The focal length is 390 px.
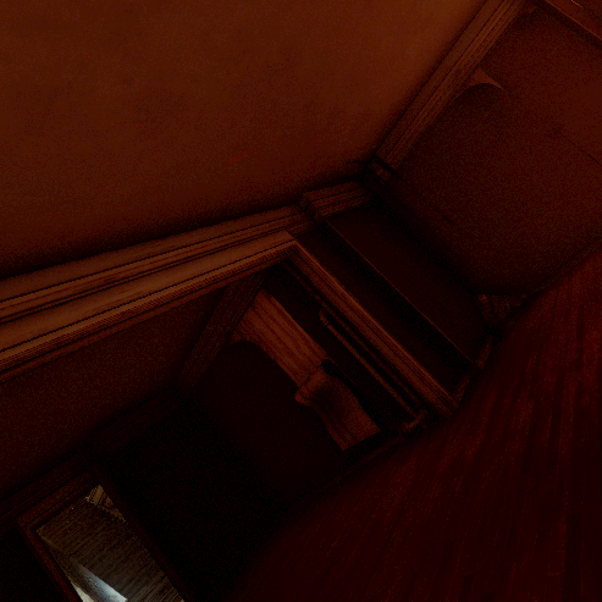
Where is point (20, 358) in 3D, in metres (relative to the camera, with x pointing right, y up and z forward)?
(-2.11, -0.43, 3.04)

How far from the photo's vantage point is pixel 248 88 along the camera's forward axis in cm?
358

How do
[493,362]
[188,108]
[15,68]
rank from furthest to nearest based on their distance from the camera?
[493,362], [188,108], [15,68]

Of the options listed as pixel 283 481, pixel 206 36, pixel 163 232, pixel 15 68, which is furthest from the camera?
pixel 283 481

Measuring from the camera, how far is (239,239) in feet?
16.8

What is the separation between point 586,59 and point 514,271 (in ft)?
10.7

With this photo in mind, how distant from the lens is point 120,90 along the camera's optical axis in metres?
2.72

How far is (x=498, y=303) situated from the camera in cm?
684

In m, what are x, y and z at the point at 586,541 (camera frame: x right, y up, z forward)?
(1.41, -1.18, 1.92)

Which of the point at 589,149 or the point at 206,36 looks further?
the point at 589,149

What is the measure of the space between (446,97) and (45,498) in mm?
10064

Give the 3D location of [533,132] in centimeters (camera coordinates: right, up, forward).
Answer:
(366, 266, 592)

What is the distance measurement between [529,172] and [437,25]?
267 cm

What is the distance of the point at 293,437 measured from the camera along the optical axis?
7.57m

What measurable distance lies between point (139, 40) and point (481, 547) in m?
3.97

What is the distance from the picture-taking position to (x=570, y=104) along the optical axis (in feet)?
18.3

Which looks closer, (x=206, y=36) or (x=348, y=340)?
(x=206, y=36)

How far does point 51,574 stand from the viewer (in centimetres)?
687

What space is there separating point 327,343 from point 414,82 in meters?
4.43

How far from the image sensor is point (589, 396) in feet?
9.49

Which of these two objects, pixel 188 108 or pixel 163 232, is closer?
pixel 188 108

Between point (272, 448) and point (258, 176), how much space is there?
5560 mm

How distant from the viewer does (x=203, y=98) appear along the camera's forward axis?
3.30 meters
